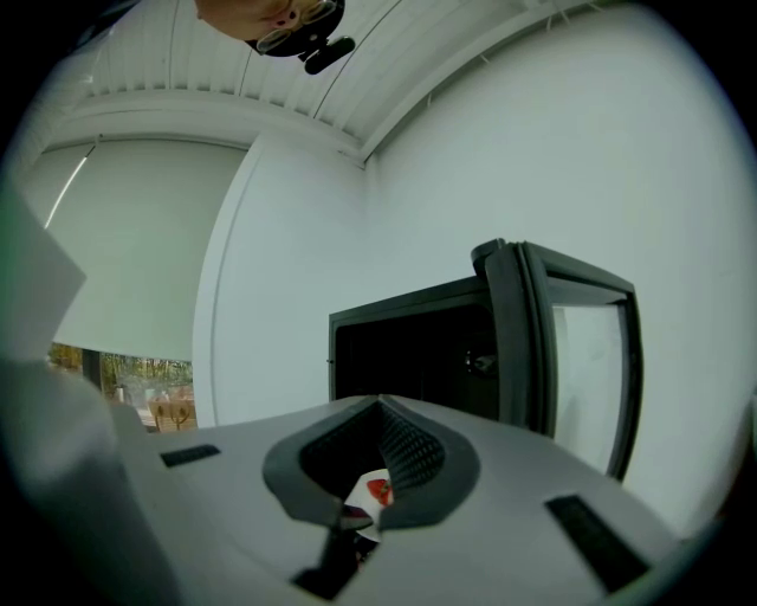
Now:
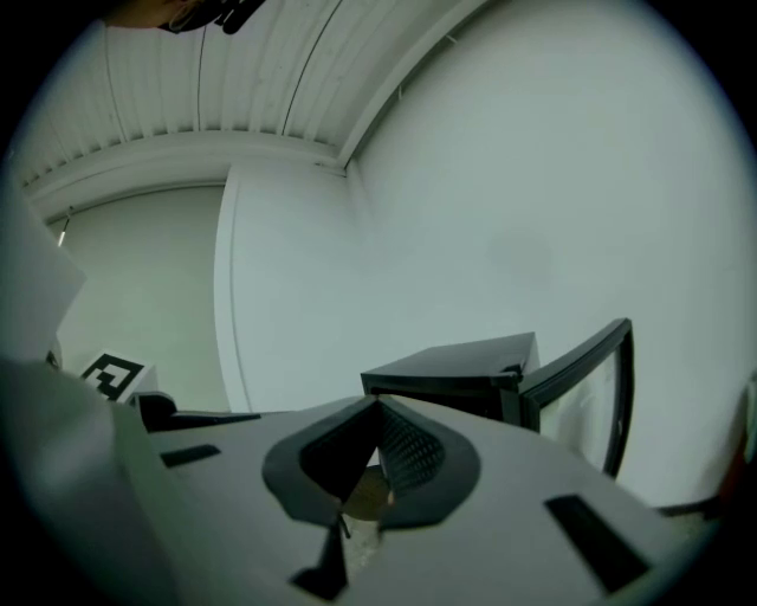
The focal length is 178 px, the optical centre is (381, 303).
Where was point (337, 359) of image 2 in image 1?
[316, 333]
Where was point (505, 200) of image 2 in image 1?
[509, 196]
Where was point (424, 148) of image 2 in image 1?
[440, 149]
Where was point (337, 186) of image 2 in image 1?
[355, 177]
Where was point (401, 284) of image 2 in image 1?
[396, 271]
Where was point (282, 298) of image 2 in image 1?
[275, 260]
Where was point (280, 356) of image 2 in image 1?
[258, 315]
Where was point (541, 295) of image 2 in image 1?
hidden
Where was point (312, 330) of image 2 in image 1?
[297, 298]
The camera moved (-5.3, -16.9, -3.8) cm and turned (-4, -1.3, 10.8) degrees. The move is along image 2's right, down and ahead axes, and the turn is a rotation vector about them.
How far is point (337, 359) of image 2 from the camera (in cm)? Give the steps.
Match in image 1: (316, 333)
Lens distortion: small
Corrected for the turn = (316, 333) rotated by (4, 1.3, -10.8) degrees = (327, 331)
Parallax in y = 331 - 359 = -28 px
Pixels from centre = 331 - 303 = 28 px
Depth = (focal length × move down - pixels from centre × move ahead) / parallax = (178 × (-16.9) - 28 × (-3.8)) / (-28) = (-3008.2 - (-106.4)) / (-28) = -2901.8 / (-28) = 103.6 cm
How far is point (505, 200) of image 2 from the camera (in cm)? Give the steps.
Match in image 1: (509, 196)
Lens distortion: too large to triangulate
Depth ≈ 59.0 cm
